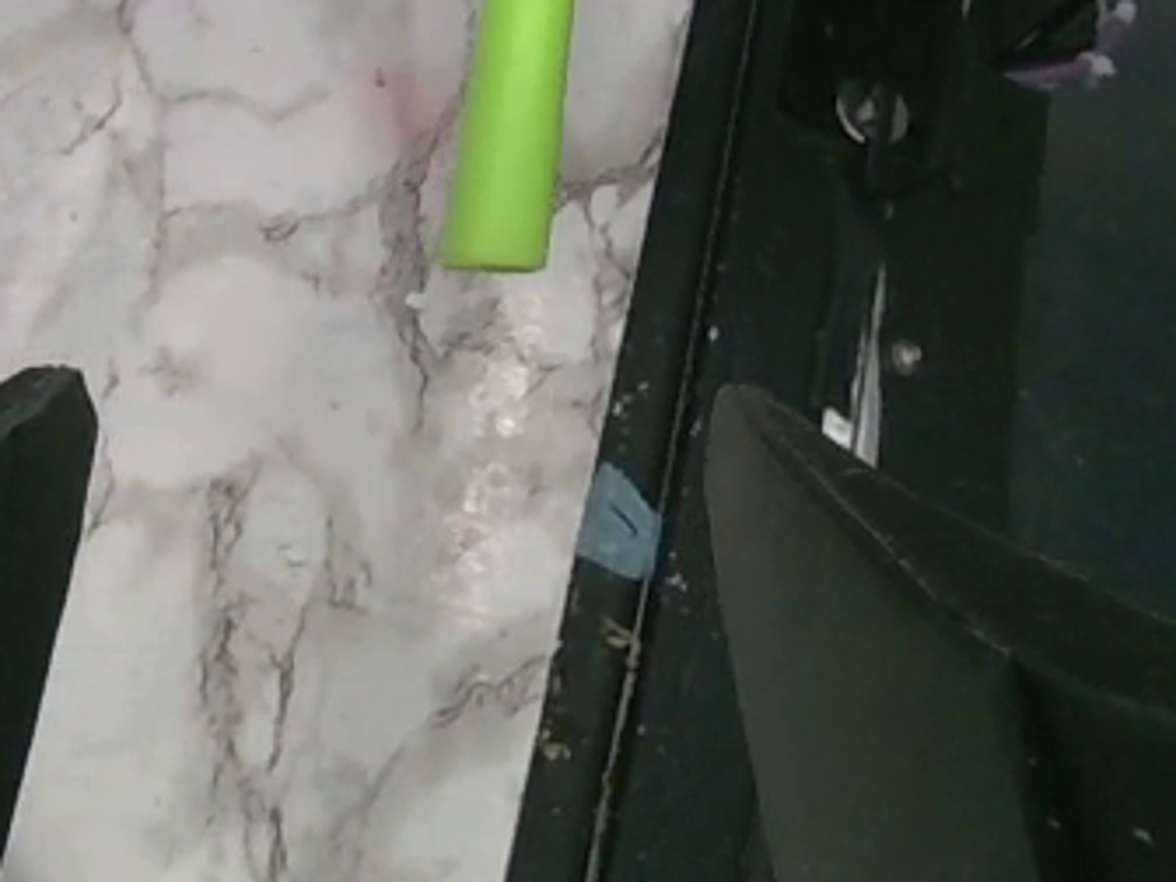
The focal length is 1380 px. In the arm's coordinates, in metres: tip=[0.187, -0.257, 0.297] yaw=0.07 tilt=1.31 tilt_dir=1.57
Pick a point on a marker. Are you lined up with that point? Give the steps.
Marker: at (512, 110)
Spot straight below the gripper: (190, 704)
Gap right in the image ≈ 0.012 m
Gap up in the image ≈ 0.034 m
Image right, in the arm's axes = (cos(yaw), sin(yaw)) = (cos(0.07), sin(0.07)) = (0.998, 0.070)
Image up, in the arm's axes = (-sin(yaw), cos(yaw)) = (-0.070, 0.998)
Move = gap right · image right + gap up · image up = 0.012 · (0.998, 0.070) + 0.034 · (-0.070, 0.998) = (0.010, 0.035) m
Goal = tip + move = (0.187, -0.257) + (0.010, 0.035) = (0.197, -0.222) m
Length of the move = √(0.010² + 0.035²) = 0.036 m
Lined up (within 0.02 m)? 0.036 ≥ 0.02, so no
